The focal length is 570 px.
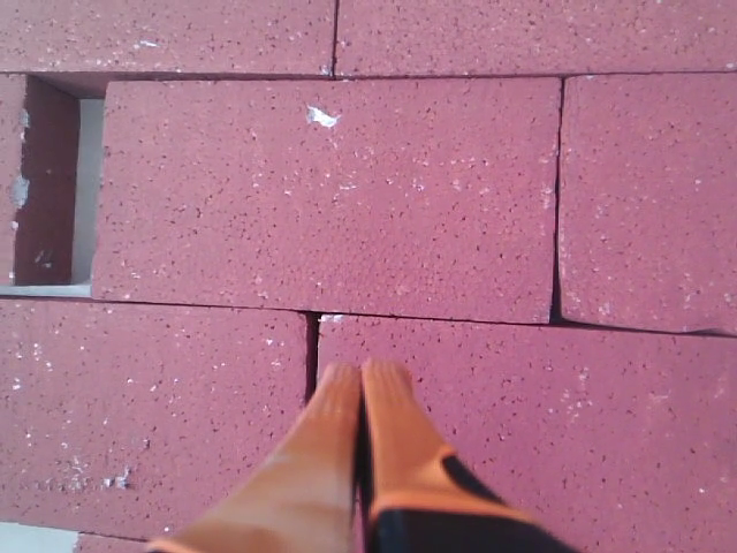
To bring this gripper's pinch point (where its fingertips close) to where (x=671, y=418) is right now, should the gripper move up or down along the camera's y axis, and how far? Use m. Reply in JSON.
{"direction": "down", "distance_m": 0.042}

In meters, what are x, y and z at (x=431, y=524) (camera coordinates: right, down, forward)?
(0.007, 0.030, 0.064)

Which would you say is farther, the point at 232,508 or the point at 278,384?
the point at 278,384

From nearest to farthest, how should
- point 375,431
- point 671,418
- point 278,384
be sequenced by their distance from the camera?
point 375,431
point 671,418
point 278,384

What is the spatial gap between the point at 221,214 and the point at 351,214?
0.228ft

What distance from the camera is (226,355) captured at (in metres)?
0.29

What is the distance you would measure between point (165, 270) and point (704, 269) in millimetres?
261

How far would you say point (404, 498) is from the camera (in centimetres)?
7.0

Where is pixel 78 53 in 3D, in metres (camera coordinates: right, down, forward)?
(-0.159, -0.110, 0.316)

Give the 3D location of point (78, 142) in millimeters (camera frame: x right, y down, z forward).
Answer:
(-172, -65, 341)

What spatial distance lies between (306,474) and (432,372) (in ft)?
0.67

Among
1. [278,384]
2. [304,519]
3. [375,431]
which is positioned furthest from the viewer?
[278,384]

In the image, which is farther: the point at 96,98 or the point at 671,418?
the point at 96,98

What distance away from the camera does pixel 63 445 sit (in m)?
0.31

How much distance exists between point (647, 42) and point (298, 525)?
0.903 feet

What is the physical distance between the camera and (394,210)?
28.2 cm

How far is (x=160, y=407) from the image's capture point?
298 millimetres

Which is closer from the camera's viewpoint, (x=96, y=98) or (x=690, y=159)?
(x=690, y=159)

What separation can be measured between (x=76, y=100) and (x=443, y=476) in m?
0.34

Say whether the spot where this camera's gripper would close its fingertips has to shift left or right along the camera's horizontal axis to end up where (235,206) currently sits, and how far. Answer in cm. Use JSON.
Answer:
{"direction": "left", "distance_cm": 6.8}

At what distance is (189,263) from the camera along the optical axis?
29.9 cm

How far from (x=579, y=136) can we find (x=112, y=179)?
0.793ft

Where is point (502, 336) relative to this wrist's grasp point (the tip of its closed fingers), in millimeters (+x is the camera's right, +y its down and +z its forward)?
(65, 8, 149)

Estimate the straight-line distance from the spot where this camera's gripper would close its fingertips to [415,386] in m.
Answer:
0.16

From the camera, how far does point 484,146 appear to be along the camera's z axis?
0.905ft

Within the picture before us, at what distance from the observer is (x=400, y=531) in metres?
0.06

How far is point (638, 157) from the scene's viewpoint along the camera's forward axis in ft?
0.86
